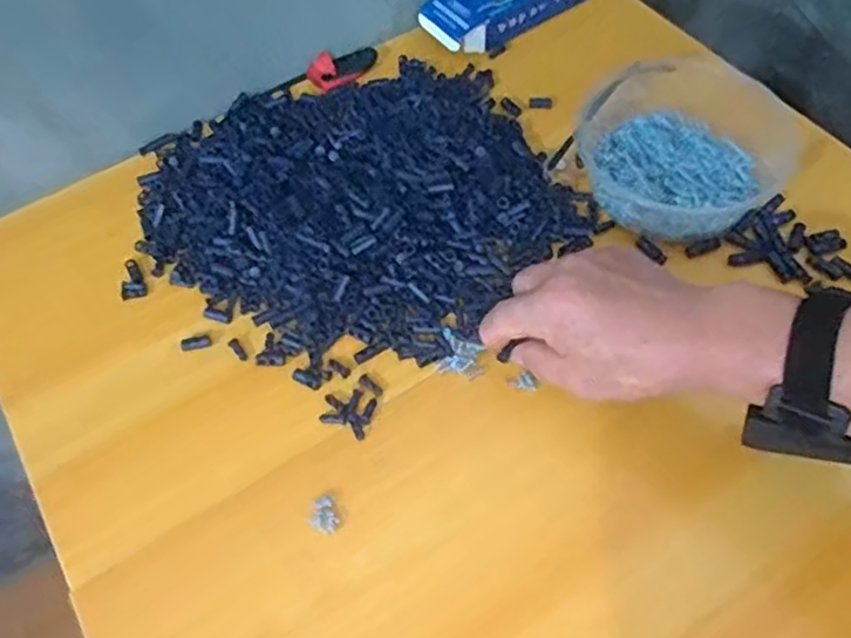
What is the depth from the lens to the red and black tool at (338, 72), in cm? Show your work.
Edge pixels: (267, 93), (377, 52)
Real size across the line of sight ~ 9.6 cm
Size in the image = sqrt((377 - 267)**2 + (93 - 52)**2) = 117 px
Focal length ~ 740 px
Distance = focal length * real size / size in the image = 740 * 9.6 / 117 = 60.7 cm
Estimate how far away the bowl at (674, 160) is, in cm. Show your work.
Edge pixels: (575, 145), (802, 145)
Real size across the line of sight ~ 15.9 cm
Size in the image = 802 - 575 = 227 px
Distance = focal length * real size / size in the image = 740 * 15.9 / 227 = 51.8 cm
